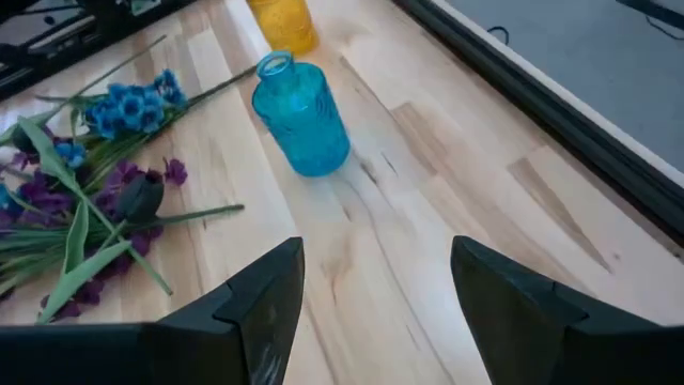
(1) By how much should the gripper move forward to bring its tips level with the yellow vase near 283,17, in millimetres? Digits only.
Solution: 352
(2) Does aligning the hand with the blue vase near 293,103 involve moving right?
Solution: no
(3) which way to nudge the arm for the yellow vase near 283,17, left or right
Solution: left
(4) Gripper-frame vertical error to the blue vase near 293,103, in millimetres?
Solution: 28 up
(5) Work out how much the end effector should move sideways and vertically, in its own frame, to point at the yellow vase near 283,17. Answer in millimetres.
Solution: 85 to the left, then 109 up
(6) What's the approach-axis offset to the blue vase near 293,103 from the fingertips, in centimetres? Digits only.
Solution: 18.2
